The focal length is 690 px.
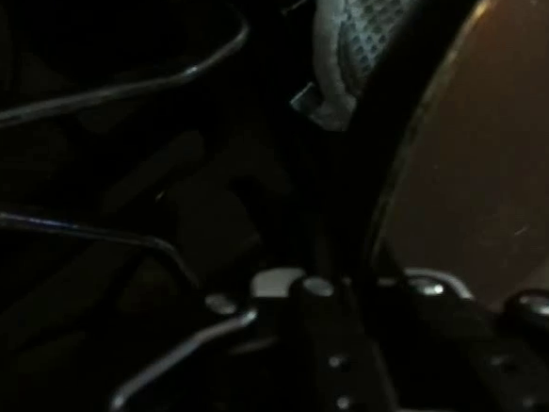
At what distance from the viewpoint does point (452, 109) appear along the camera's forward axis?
182mm

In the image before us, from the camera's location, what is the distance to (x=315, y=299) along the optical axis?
0.395 feet

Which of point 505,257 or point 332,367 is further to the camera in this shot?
point 505,257

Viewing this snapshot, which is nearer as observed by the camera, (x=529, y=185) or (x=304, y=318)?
(x=304, y=318)

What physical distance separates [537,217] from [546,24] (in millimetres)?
61

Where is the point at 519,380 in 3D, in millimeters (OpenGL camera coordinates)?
(32, -23, -96)

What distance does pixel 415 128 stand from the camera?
13.1 cm

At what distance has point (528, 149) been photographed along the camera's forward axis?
20.1 centimetres

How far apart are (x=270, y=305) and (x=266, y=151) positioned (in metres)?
0.15

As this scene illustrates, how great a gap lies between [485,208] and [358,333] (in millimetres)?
110

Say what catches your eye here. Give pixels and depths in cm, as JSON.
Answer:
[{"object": "pan", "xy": [519, 126], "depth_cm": 19.5}]

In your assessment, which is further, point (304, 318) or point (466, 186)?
point (466, 186)

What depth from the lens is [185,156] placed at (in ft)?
0.88

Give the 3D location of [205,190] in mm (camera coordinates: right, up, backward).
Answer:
(-27, 6, -269)

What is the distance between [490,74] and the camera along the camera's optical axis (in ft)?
0.59

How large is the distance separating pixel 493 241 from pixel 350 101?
6.2cm

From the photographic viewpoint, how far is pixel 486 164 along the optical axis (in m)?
0.20

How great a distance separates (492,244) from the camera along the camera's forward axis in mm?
213
